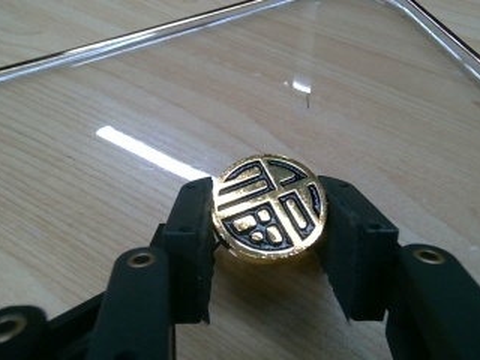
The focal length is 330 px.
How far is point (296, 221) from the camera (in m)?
0.084
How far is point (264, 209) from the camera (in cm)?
8.6
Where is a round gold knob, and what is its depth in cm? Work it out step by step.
Location: (269, 192)
Edges: (213, 208), (326, 208)
Span in pixels = 326 - 213 = 113 px
Physical span ≈ 2.9 cm
Distance = focal length · physical span / span in pixels = 330 · 2.9 / 113 = 8.5 cm
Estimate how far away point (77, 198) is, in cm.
12.5
